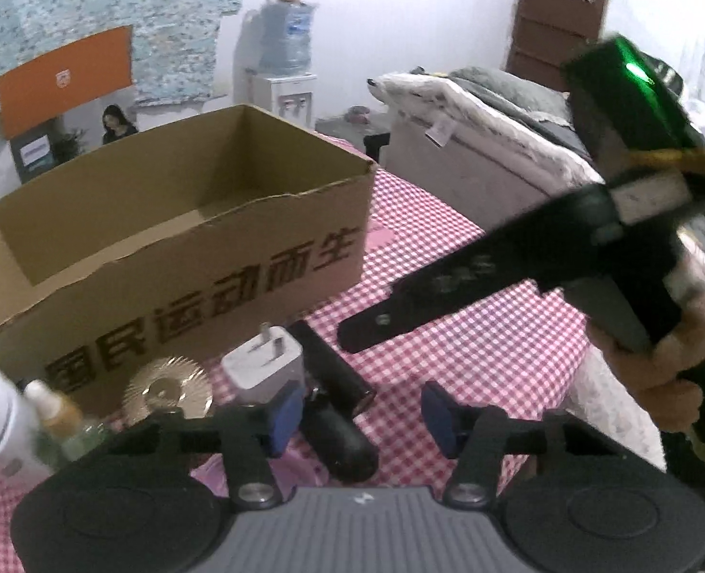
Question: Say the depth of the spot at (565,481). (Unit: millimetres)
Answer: 54 mm

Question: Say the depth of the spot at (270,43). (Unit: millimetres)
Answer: 1439 mm

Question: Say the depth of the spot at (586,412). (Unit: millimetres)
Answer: 240 mm

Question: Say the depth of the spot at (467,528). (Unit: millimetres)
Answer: 48 mm

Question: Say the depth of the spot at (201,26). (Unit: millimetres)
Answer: 1287 mm

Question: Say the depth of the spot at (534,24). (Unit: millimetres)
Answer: 2128 mm

